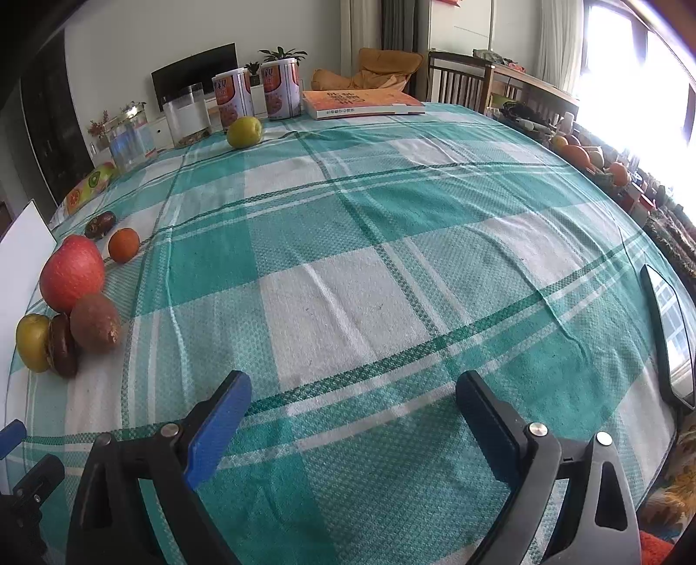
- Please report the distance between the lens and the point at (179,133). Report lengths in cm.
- 34.4 cm
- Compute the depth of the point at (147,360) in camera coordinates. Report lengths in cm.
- 11.9 cm
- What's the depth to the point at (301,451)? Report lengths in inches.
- 3.8 in
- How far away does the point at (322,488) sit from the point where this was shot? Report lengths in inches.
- 3.4 in
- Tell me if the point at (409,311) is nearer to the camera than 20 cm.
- Yes
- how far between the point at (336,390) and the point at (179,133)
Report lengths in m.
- 0.519 m
